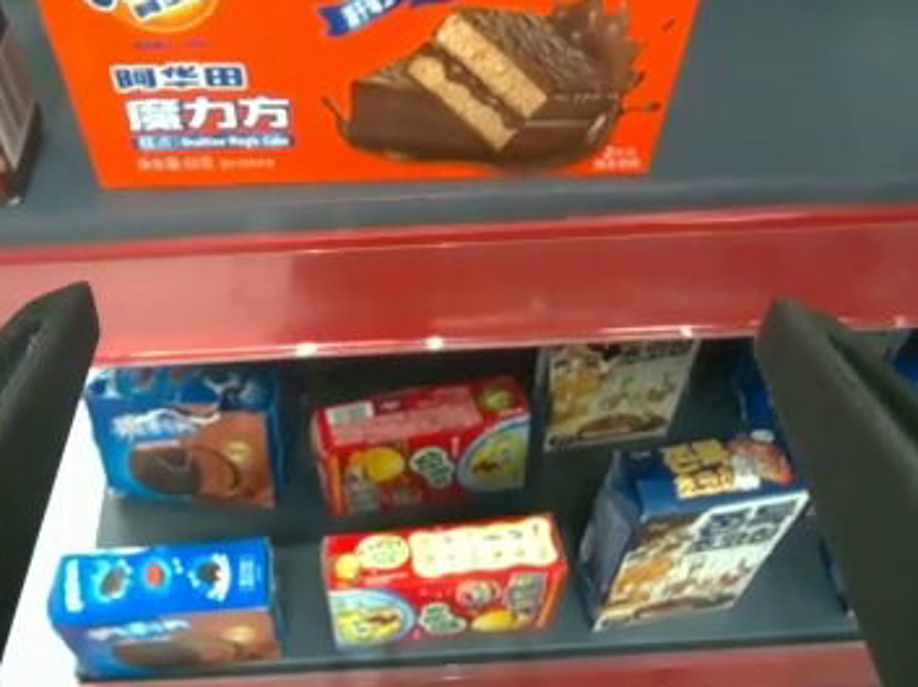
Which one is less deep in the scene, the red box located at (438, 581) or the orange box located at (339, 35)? The orange box.
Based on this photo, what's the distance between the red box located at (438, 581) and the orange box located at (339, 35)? 15.2 inches.
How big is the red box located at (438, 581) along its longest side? 6.0 inches.
